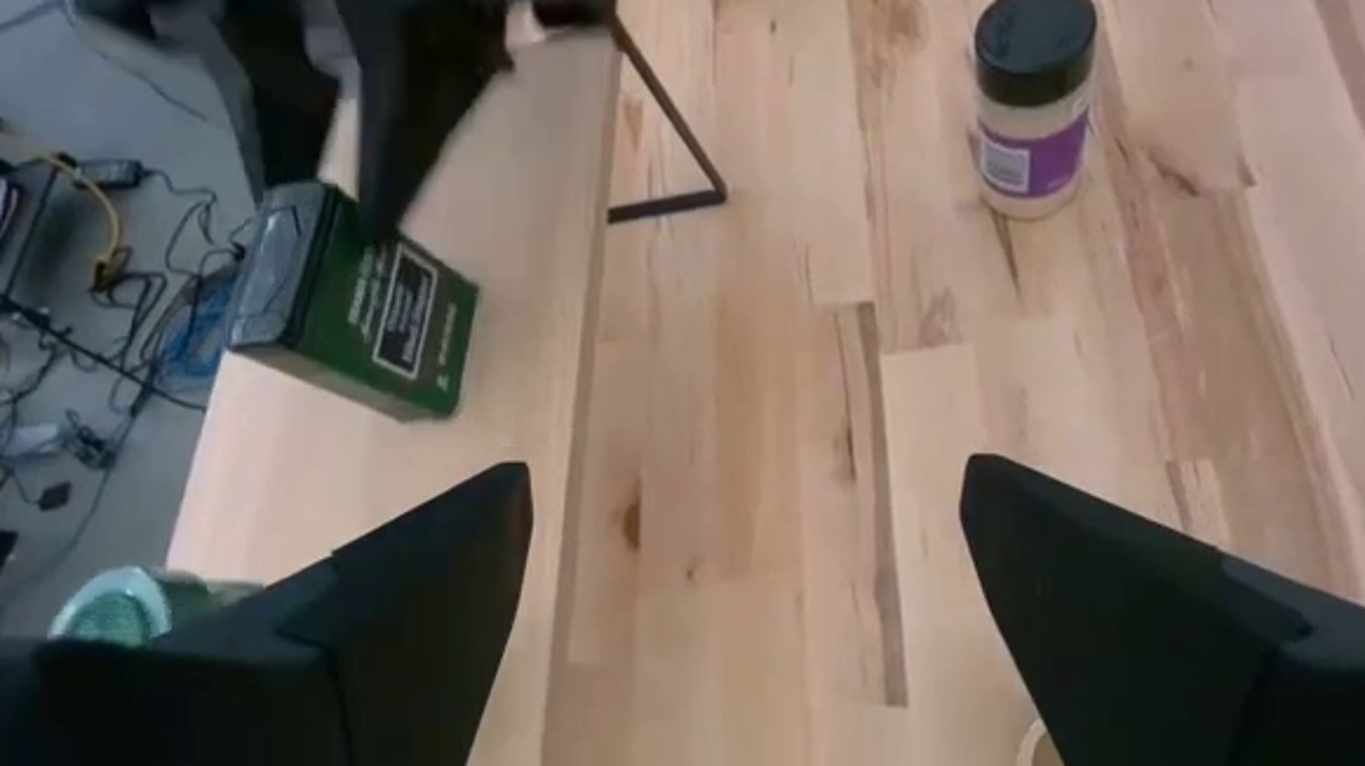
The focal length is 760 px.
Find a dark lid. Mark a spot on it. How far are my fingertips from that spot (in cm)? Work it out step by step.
Where the fingertips would meet: pixel (754, 501), depth: about 11.0 cm
Dark lid: pixel (1034, 31), depth: about 29.7 cm
Forward = object depth - fingertip depth = 29.7 - 11.0 = 18.7 cm
Right of the fingertips: about 12.8 cm
Down from the fingertips: about -15.1 cm
Distance = sqrt(forward^2 + right^2 + down^2) = sqrt(18.7^2 + 12.8^2 + (-15.1)^2) = 27.2 cm
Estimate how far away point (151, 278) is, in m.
2.22
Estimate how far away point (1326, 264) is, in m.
0.33
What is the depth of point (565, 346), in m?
0.28
